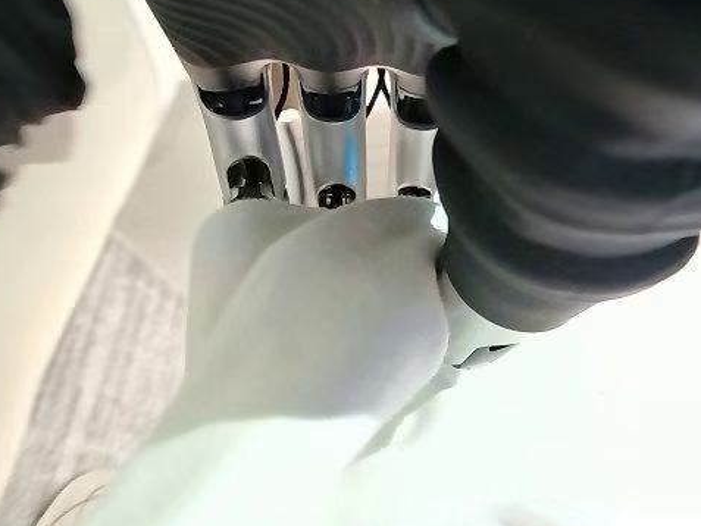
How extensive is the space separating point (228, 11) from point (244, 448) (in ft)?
0.247

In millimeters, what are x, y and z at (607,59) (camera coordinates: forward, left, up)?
(45, -24, 19)

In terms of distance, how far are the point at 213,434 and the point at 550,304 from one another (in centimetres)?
6.8

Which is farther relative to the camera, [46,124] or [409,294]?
[46,124]

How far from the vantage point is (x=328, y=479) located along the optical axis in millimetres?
93

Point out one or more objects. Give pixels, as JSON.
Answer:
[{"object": "cloth", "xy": [312, 359]}]

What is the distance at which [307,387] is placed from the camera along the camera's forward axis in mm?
90

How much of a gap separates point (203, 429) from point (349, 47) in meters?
0.074

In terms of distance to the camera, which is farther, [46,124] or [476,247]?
[46,124]

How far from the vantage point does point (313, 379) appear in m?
0.091

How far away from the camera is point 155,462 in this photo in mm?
90

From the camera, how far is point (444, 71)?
6.3 cm

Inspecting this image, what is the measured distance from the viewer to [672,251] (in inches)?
2.71

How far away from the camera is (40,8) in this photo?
37.9cm

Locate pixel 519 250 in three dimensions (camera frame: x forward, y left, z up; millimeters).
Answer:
(70, -26, 2)

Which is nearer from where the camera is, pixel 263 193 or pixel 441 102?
pixel 441 102

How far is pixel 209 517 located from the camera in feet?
0.279

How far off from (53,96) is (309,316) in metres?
0.402
